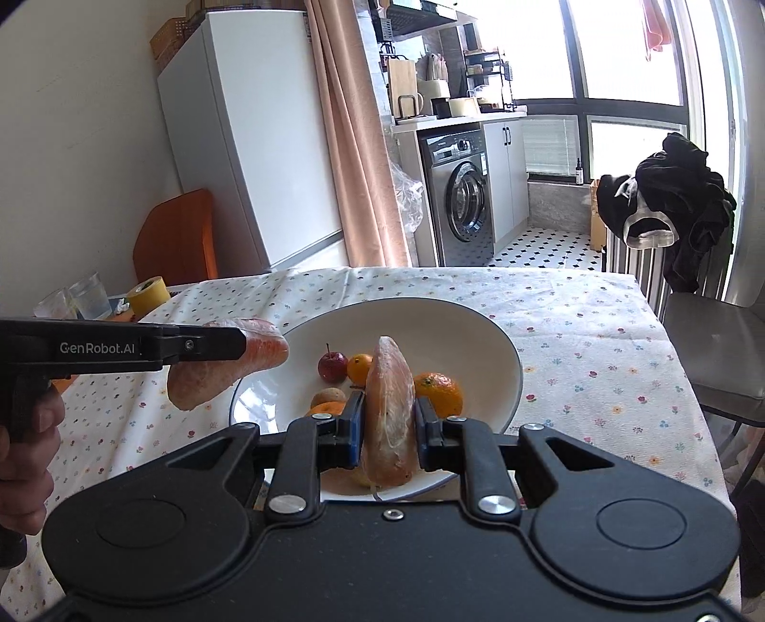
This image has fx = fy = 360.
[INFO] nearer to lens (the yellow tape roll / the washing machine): the yellow tape roll
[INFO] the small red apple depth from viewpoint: 28.8 cm
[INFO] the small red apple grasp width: 2.5 cm
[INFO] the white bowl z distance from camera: 26.5 cm
